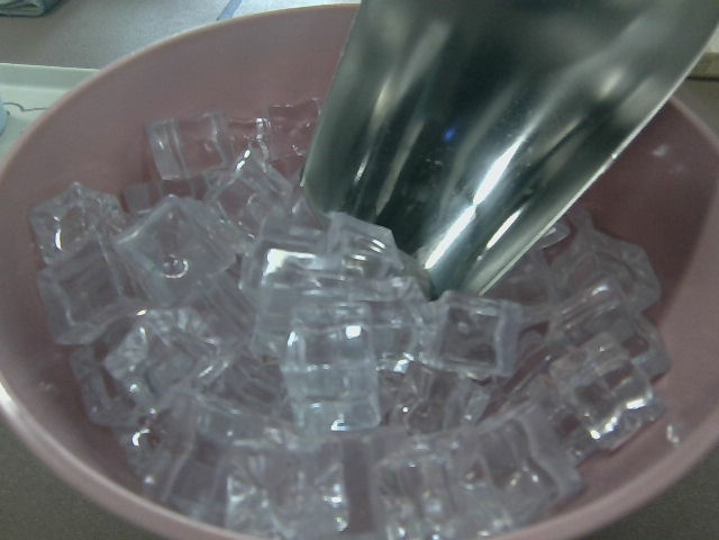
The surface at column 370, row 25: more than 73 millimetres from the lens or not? yes
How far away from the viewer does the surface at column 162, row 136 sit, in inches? approximately 7.6 inches
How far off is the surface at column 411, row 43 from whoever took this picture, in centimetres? approximately 16.5 centimetres
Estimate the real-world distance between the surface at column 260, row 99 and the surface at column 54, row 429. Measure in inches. approximately 6.3 inches
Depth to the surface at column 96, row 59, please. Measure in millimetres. approximately 383 millimetres
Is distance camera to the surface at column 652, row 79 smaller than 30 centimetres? yes
